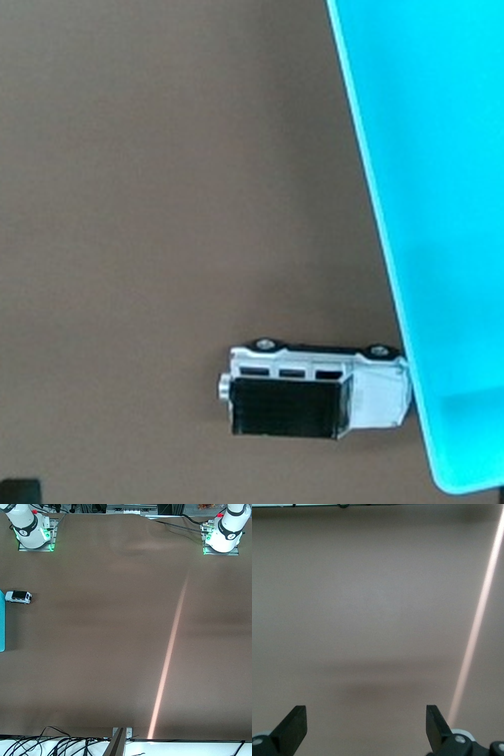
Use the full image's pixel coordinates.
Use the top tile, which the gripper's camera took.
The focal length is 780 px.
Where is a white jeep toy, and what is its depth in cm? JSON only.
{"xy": [311, 390], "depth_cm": 51.3}
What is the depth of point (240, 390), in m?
0.512
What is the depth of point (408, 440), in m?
0.572
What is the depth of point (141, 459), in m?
0.577
